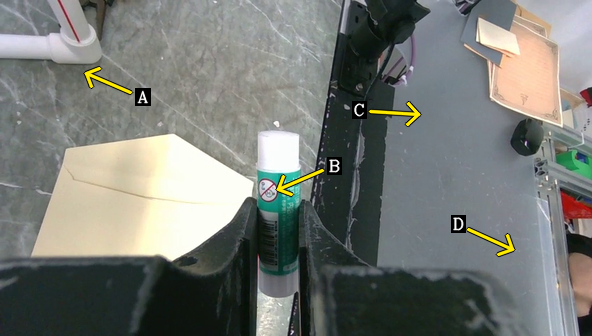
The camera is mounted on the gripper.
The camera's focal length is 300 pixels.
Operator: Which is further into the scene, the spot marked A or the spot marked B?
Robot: the spot marked A
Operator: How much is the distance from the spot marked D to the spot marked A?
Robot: 75.0 cm
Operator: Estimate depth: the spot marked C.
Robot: 56.2 cm
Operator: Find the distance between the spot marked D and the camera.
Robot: 56.3 cm
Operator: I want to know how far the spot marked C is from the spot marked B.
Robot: 51.2 cm
